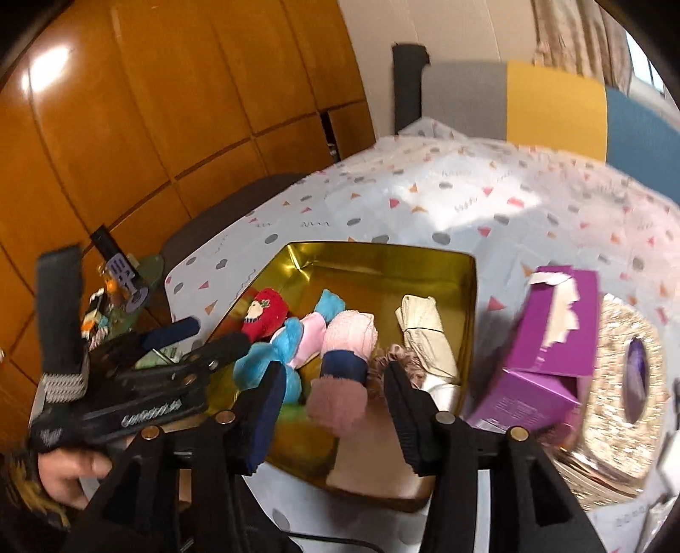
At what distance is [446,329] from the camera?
277 mm

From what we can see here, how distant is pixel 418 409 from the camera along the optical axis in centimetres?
8.3

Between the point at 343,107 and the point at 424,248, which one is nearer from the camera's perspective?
the point at 424,248

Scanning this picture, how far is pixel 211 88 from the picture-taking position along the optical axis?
0.695m

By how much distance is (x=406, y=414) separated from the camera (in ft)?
0.273

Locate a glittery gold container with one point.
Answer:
(620,383)

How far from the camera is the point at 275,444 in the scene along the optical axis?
231mm

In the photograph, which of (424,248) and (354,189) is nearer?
(424,248)

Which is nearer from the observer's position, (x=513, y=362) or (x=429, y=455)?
(x=429, y=455)

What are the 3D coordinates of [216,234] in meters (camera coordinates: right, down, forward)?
(-0.325, -0.176, 0.660)

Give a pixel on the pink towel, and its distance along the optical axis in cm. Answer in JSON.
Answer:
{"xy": [344, 365], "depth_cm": 23.7}

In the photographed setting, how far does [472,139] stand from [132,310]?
1.180 m

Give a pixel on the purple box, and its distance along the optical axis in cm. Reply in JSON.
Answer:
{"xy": [552, 340], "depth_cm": 10.9}

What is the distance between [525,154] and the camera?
56.4 centimetres

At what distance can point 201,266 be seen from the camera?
547 millimetres

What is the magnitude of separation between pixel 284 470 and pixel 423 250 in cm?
28.1

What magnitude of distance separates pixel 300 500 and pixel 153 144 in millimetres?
1090

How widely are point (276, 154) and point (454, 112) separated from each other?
78.8 centimetres

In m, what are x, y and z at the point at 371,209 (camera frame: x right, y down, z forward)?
(0.075, -0.176, 0.499)

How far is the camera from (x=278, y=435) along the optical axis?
0.237m
